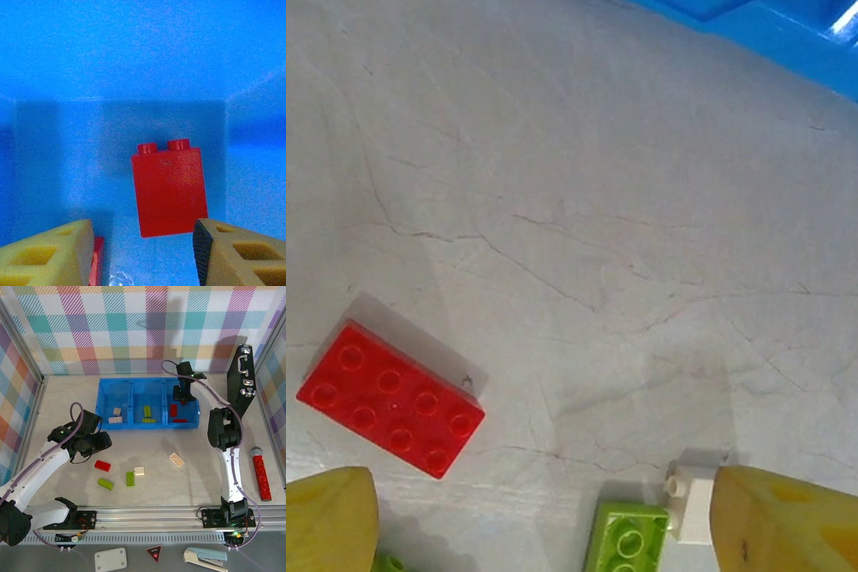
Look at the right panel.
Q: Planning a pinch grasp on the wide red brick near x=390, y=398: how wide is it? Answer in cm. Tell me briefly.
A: The wide red brick near x=390, y=398: about 3.3 centimetres.
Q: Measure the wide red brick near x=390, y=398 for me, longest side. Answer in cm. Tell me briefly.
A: Estimated 6.3 centimetres.
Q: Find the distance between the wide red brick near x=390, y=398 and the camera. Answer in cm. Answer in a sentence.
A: Its depth is about 20.7 centimetres.
